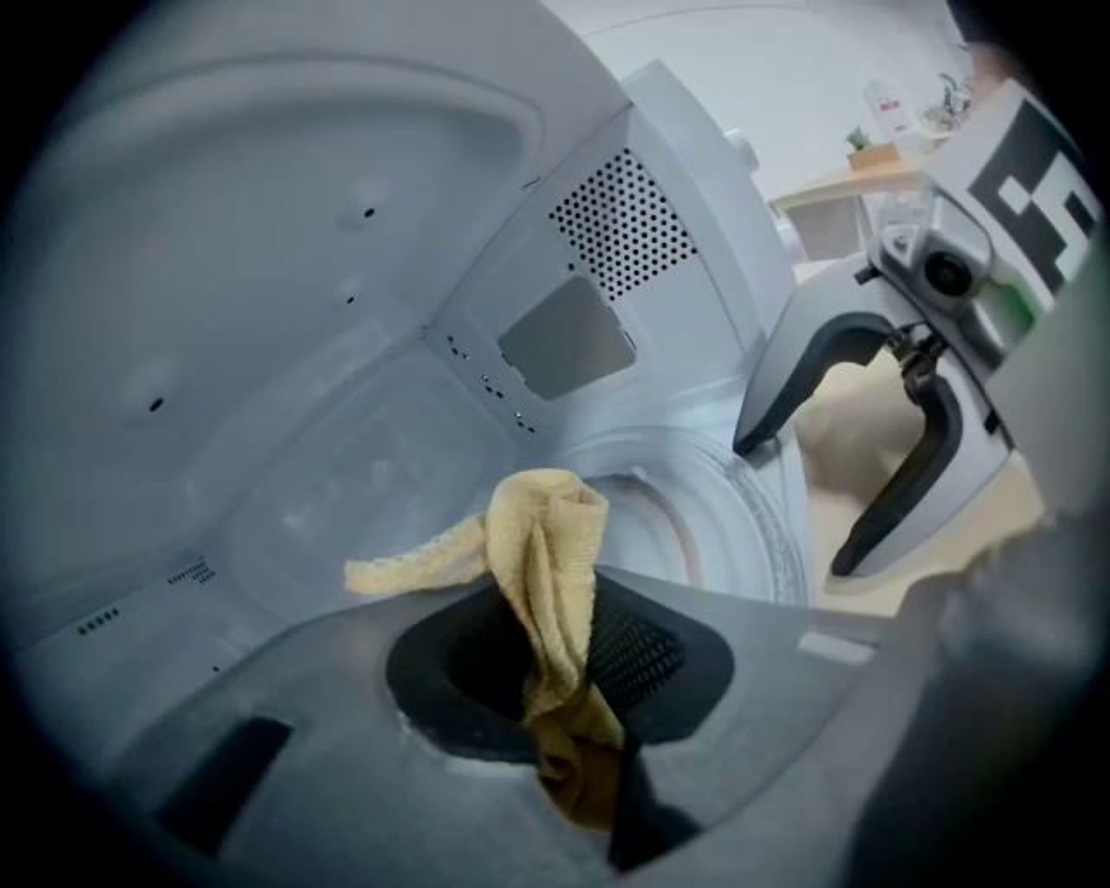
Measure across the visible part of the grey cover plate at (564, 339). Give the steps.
Physical size ≈ 7.2 cm
Edges: (535, 305), (598, 379)
Size in the image = √((598 − 535)² + (379 − 305)²) = 97 px
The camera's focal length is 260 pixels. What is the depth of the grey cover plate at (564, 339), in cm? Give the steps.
Depth = focal length × physical size / size in the image = 260 × 7.2 / 97 = 19.3 cm
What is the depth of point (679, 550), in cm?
11.1
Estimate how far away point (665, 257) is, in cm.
11.8
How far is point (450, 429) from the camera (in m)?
0.27
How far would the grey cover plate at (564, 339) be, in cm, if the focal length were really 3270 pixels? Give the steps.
Depth = focal length × physical size / size in the image = 3270 × 7.2 / 97 = 242.7 cm
